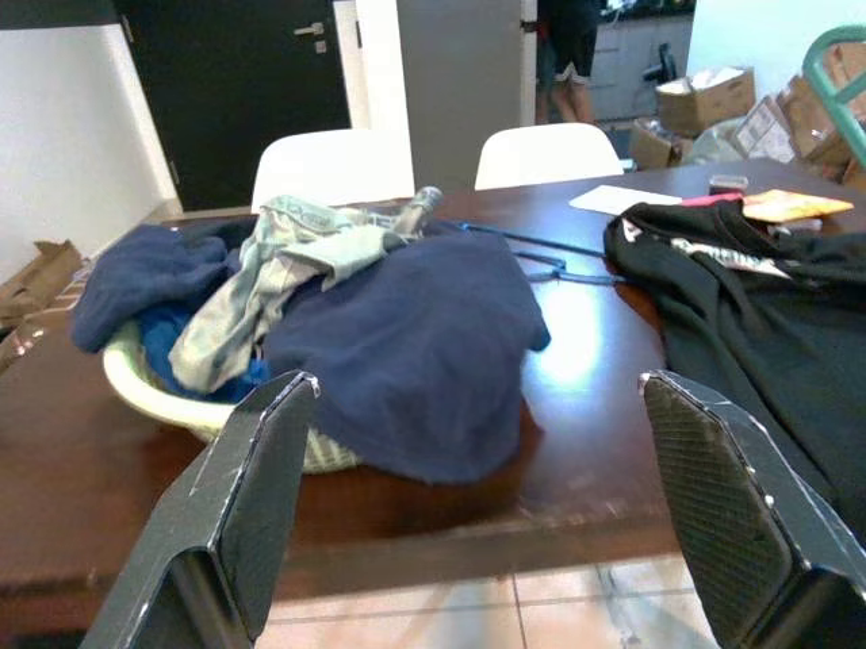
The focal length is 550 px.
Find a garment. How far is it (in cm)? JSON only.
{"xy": [413, 345], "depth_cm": 31.1}
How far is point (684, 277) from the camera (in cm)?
51.7
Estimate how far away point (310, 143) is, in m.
1.02
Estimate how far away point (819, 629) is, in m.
0.06
